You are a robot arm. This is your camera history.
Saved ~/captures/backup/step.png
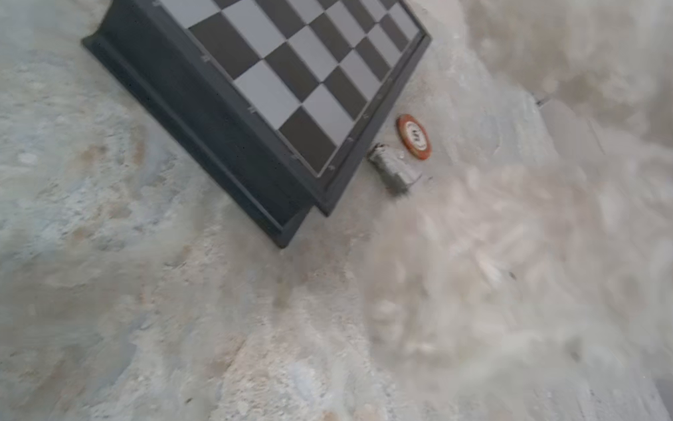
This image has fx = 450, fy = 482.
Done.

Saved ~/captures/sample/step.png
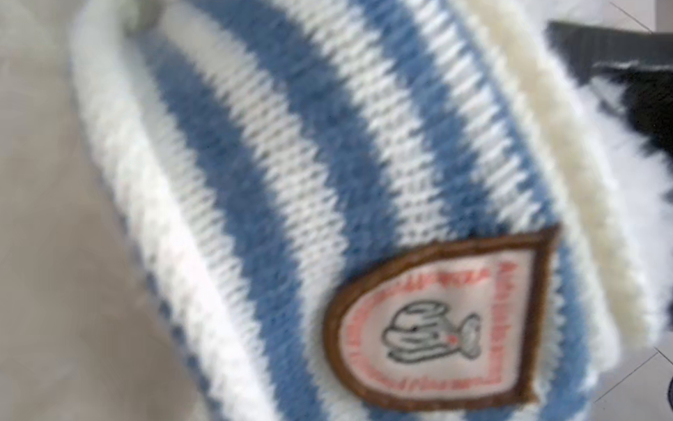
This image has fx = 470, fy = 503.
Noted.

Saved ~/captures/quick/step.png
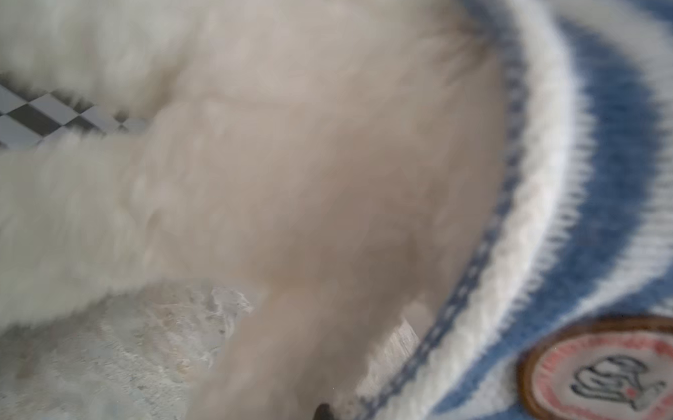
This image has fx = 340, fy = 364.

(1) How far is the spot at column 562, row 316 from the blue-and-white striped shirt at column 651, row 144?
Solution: Straight line: 2.8 cm.
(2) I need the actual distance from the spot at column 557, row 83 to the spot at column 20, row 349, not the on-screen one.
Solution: I'd say 30.2 cm.
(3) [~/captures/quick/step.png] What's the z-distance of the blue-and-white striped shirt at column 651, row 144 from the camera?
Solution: It's 5.2 cm away.
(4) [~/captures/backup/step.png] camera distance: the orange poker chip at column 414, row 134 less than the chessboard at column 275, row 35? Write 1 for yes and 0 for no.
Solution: 0
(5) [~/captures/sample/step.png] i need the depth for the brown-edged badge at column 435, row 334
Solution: Around 7.6 cm.
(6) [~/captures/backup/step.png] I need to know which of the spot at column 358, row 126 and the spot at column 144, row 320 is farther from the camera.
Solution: The spot at column 358, row 126 is more distant.
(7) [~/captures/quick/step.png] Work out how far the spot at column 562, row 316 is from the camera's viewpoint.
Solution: It's about 5.2 cm away.
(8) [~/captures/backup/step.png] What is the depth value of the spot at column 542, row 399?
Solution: That's 34.9 cm.
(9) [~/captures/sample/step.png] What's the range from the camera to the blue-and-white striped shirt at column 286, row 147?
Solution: Roughly 6.4 cm from the viewpoint.
